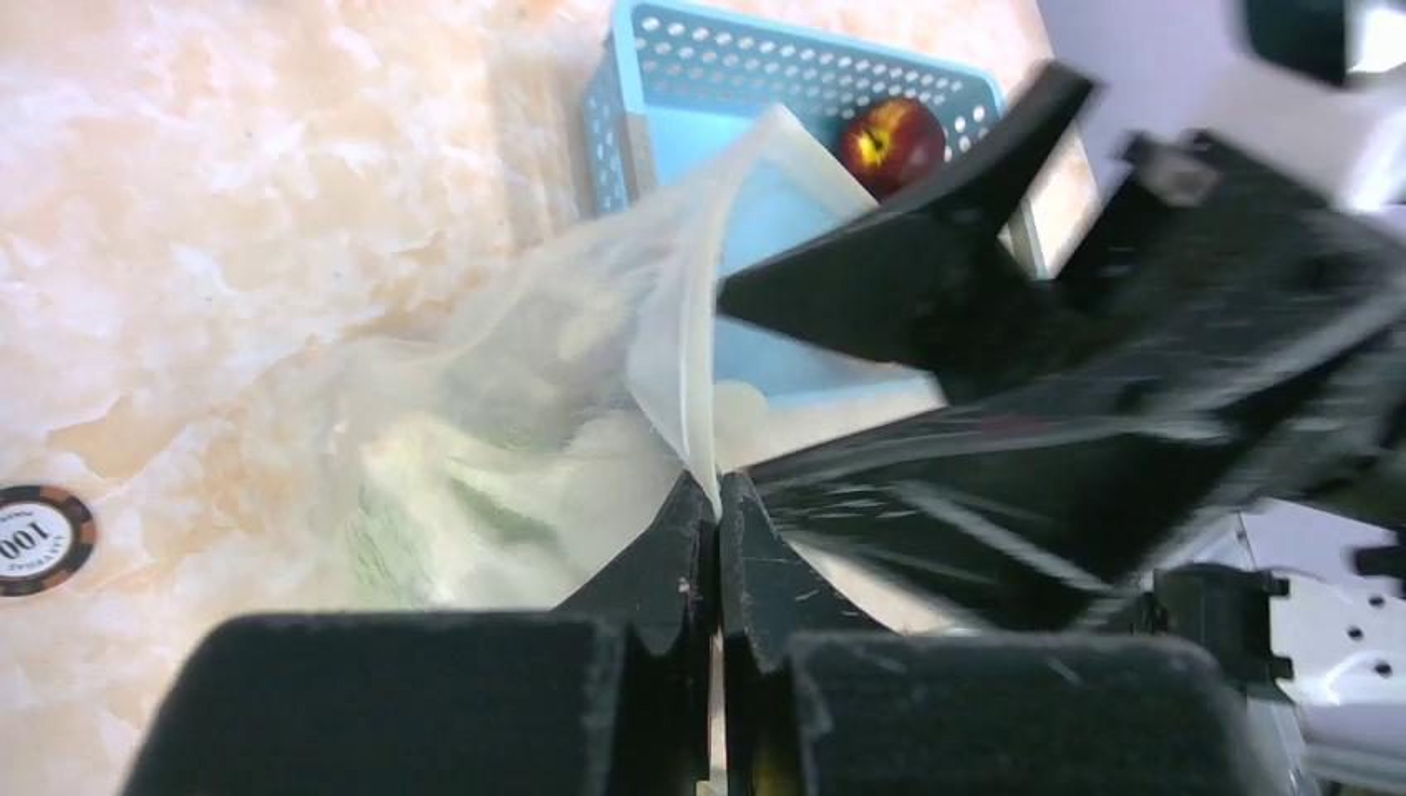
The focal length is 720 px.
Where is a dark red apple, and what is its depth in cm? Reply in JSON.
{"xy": [891, 140], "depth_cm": 46.4}
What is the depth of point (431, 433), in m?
0.24
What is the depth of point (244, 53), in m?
0.33
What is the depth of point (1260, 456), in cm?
12.3
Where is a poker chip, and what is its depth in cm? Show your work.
Position in the image: (45, 518)
Opposite edges: (48, 486), (48, 589)
Size in the image = 589 − 486 = 103 px
Physical size ≈ 3.8 cm
Depth = focal length × physical size / size in the image = 720 × 3.8 / 103 = 26.6 cm
